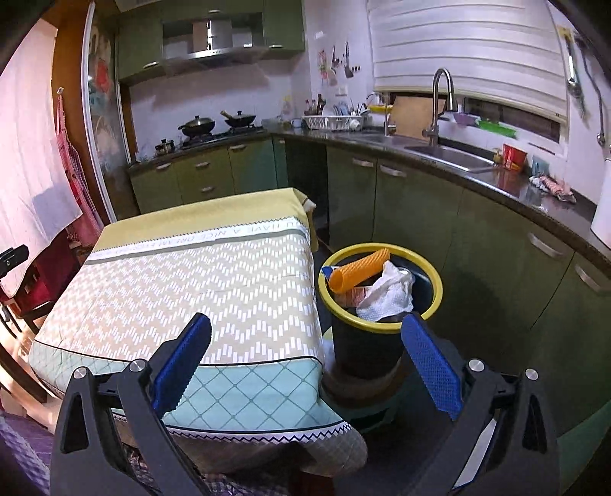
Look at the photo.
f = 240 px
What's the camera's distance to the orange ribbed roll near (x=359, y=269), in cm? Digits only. 41.4
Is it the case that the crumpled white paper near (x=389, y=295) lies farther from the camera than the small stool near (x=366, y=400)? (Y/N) N
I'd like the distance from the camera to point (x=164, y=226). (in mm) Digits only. 589
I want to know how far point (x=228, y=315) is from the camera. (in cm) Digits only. 32.9
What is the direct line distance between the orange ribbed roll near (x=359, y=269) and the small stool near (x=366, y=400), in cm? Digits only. 40.0
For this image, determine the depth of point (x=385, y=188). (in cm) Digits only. 92.1
